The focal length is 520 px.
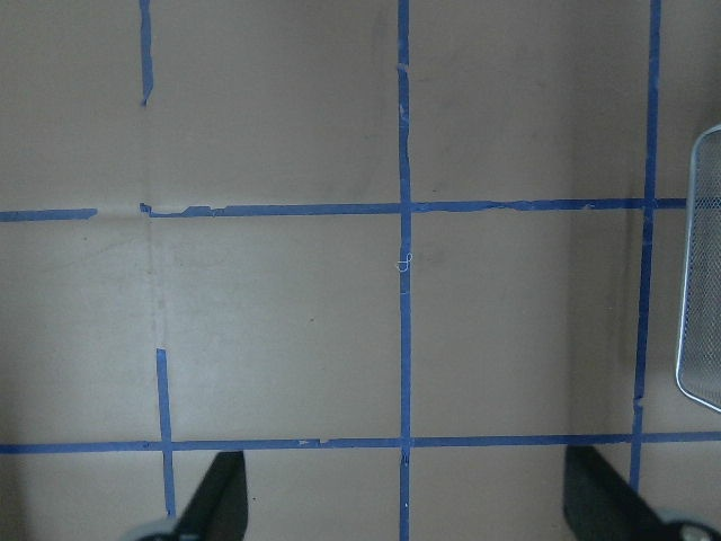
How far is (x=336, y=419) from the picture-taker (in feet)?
1.754

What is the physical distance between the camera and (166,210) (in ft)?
1.673

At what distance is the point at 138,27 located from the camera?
49.0cm

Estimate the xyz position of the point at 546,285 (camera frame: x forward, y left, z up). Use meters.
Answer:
(0.519, -0.179, -0.018)

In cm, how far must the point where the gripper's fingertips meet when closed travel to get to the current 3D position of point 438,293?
36.7

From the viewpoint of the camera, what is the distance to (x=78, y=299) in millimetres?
519

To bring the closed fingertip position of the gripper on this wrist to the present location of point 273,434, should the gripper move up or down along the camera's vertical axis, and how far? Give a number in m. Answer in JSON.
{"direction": "down", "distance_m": 0.112}

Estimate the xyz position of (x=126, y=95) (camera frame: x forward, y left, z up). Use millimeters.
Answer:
(497, 230, 165)

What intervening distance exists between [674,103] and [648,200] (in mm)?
95

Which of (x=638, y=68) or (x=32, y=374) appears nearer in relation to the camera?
(x=638, y=68)

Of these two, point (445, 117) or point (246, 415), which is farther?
point (246, 415)

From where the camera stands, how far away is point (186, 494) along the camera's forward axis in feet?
1.783

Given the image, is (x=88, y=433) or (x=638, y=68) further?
(x=88, y=433)

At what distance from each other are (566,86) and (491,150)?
0.302 ft

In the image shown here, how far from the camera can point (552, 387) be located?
531mm

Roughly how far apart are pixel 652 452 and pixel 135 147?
607 mm

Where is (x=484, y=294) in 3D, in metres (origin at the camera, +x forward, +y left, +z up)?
(0.520, -0.118, -0.027)

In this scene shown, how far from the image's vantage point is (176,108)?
0.499m

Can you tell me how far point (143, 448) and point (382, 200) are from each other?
0.354 m

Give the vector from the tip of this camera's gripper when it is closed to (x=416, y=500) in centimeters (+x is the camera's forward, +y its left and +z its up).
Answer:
(38.5, -4.1, -18.4)

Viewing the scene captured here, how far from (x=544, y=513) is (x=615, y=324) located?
213mm

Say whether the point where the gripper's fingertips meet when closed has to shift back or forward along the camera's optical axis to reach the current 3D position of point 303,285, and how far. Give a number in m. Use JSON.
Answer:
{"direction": "forward", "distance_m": 0.359}

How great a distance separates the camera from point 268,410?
533 millimetres

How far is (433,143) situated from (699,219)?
0.883 feet

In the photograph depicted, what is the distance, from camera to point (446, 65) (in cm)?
49.5
